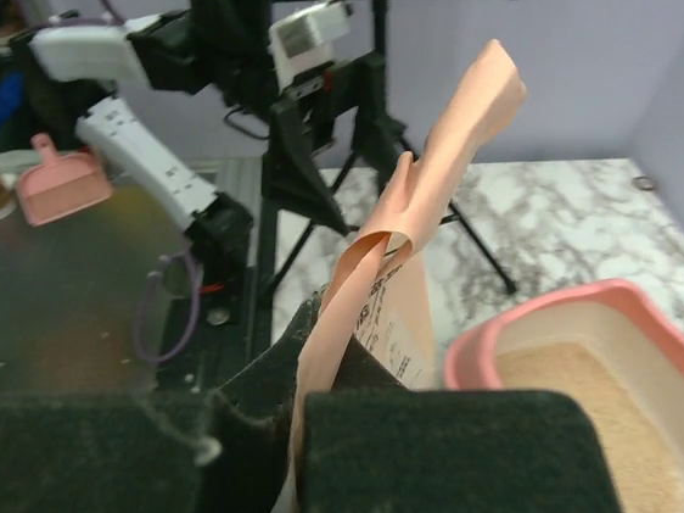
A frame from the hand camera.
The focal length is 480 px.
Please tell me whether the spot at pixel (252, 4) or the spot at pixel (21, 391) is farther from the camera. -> the spot at pixel (21, 391)
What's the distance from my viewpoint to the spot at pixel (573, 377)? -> 647 mm
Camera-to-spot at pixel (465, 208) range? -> 871 mm
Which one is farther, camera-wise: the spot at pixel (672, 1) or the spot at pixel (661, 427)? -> the spot at pixel (672, 1)
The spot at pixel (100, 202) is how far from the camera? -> 882 mm
